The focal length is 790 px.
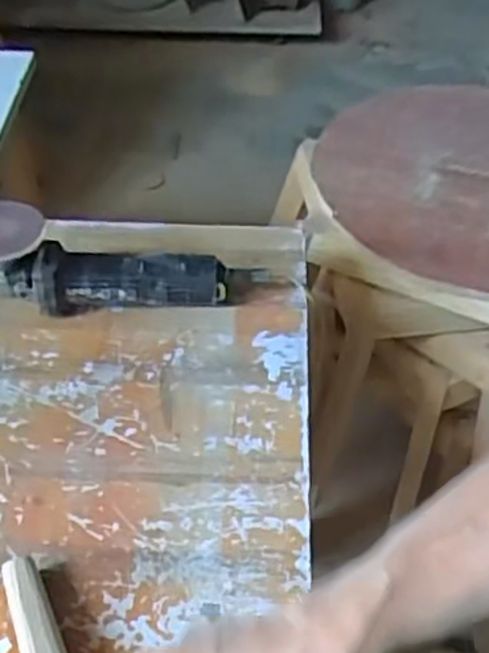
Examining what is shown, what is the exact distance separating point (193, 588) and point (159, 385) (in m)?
0.248

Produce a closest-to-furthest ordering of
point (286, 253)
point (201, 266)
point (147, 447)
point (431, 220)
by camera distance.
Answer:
point (147, 447) → point (201, 266) → point (286, 253) → point (431, 220)

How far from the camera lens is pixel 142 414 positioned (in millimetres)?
833

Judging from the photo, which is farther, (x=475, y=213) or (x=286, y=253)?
(x=475, y=213)

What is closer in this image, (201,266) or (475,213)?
(201,266)

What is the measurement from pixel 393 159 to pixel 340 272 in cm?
20.1

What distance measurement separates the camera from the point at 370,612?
39.8 centimetres

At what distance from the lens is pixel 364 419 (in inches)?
62.06

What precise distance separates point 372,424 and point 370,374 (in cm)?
38.3

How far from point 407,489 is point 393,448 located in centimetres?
36.5

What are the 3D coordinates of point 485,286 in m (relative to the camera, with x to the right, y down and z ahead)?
(0.325, -0.051, 1.077)

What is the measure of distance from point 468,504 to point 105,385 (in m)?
0.524

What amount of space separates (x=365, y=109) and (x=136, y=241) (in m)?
0.522

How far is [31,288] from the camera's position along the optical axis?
35.40 inches

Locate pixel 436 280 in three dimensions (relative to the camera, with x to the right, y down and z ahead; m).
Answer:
(0.263, -0.060, 1.097)

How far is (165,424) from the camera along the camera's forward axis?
82.5 cm

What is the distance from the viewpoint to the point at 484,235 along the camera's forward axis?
1.149m

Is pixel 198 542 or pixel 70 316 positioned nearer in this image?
pixel 198 542

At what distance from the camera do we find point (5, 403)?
84.2 cm

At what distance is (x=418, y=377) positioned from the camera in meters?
1.226

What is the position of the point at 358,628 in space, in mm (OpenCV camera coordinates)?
(60, 159, 397)

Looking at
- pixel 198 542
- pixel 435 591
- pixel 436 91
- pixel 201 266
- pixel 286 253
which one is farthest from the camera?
pixel 436 91

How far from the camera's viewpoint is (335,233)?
1.183 metres
